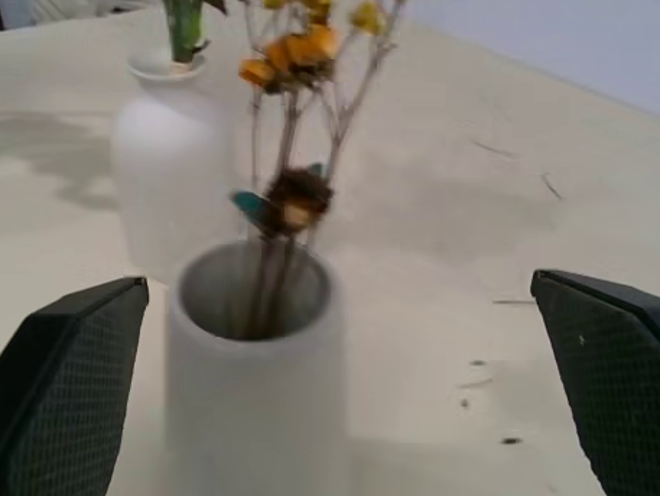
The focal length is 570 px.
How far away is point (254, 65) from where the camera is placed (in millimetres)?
195

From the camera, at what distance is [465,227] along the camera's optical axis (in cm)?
43.8

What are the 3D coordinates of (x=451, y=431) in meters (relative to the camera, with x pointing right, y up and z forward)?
(0.059, -0.090, 0.283)

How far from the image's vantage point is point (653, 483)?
0.238ft

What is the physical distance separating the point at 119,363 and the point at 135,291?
13mm

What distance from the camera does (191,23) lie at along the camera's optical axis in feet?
1.00

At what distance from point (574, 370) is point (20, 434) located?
0.260 ft

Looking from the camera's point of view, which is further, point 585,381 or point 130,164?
point 130,164

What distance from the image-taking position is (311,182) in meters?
0.18

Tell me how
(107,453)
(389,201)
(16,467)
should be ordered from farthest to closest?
(389,201) > (107,453) > (16,467)

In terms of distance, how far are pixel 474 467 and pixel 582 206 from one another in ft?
0.94

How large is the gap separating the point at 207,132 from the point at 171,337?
17.0cm

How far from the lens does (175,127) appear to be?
1.026 ft

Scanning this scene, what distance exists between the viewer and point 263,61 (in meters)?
0.19

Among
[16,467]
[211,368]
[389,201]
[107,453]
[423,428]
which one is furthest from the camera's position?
[389,201]

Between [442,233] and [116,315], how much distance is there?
0.36 metres

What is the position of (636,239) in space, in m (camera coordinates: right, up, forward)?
(0.232, 0.007, 0.442)

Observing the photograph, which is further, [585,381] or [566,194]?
[566,194]

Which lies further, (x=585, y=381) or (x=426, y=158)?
(x=426, y=158)

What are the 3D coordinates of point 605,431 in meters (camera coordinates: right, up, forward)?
(0.039, -0.026, 0.083)

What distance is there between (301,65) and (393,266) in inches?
8.70

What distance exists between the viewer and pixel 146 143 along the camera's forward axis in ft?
1.03

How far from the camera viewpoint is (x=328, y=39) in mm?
193
